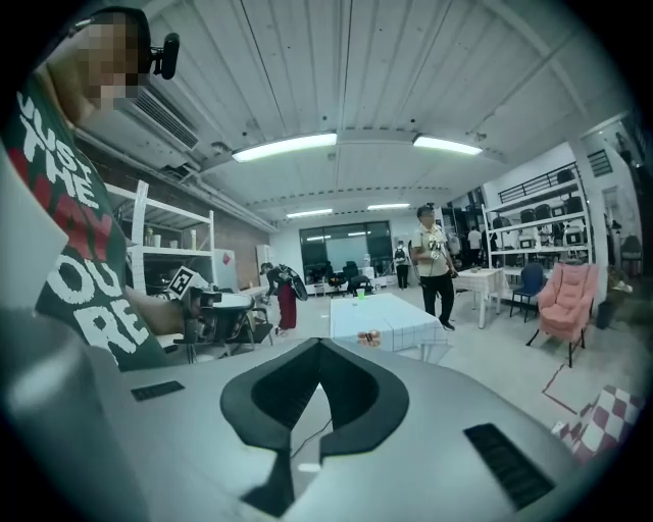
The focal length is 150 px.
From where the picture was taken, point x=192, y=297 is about 24 cm away.
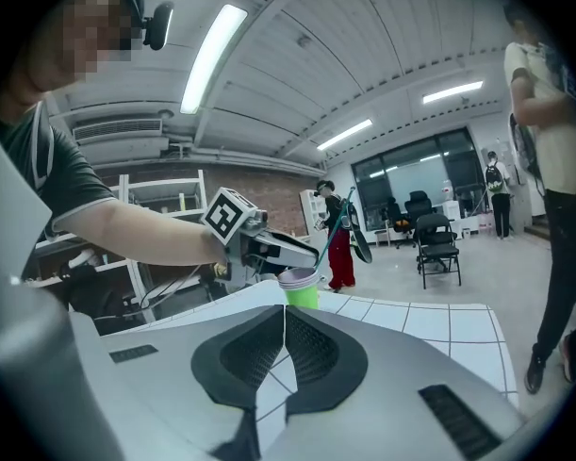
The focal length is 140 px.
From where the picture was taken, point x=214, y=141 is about 235 cm away.
